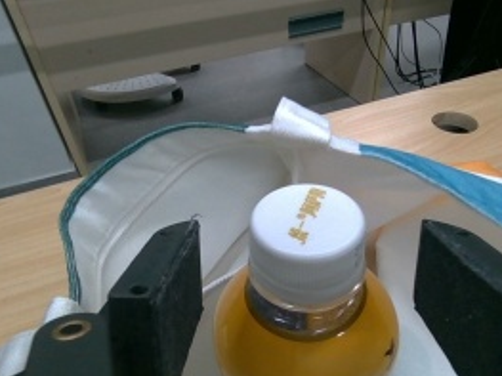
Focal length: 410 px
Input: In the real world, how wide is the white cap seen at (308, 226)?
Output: Just about 0.027 metres.
